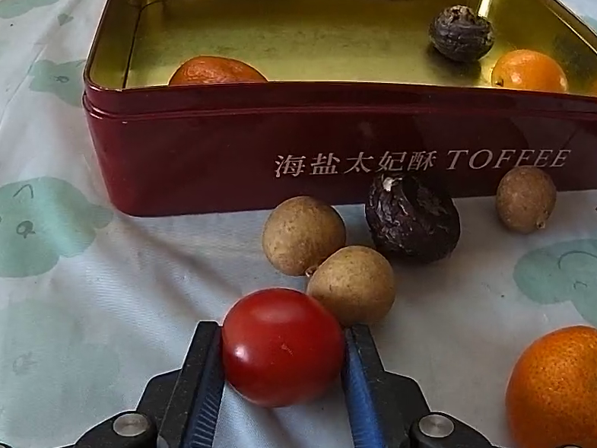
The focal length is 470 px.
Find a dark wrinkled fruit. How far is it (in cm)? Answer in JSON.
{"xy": [411, 216], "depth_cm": 13.7}
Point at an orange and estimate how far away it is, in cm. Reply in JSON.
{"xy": [576, 388], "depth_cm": 9.6}
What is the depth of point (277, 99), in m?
0.130
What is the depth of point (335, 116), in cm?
13.7
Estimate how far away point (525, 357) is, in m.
0.114
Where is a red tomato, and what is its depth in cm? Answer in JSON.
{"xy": [284, 346], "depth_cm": 10.5}
